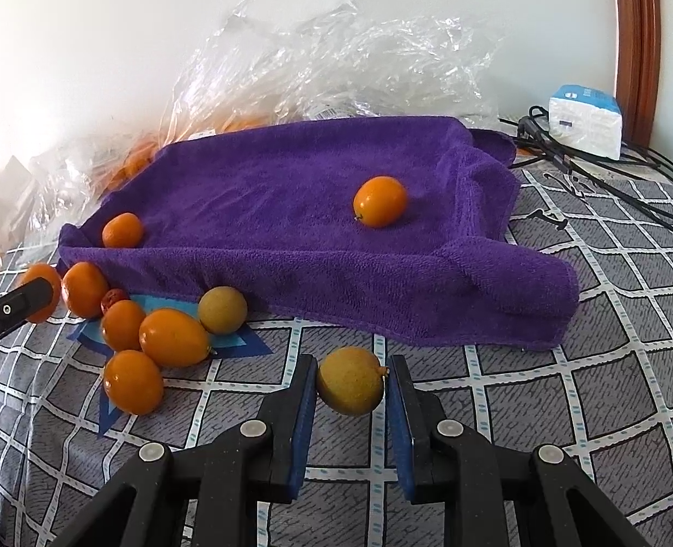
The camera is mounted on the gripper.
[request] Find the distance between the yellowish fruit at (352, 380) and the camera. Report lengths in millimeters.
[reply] 103mm
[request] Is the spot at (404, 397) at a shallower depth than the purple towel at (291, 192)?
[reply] yes
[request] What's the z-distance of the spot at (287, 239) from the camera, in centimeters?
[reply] 22.5cm
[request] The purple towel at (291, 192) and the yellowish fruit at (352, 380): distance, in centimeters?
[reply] 20.1cm
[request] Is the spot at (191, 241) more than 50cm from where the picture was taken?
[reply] no
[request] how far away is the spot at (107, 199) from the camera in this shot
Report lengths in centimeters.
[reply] 28.1cm
